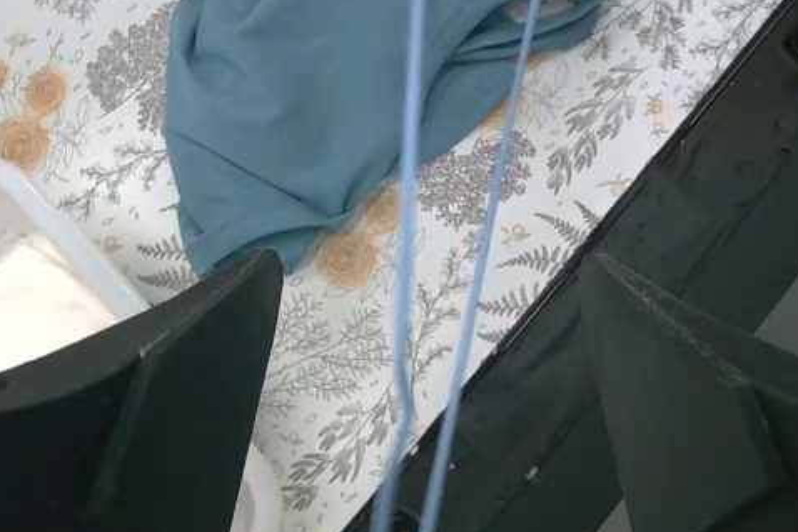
Input: How long is a straight line from the fingertips to the fabric at x=286, y=64? Give it in millimeters.
Output: 280 mm
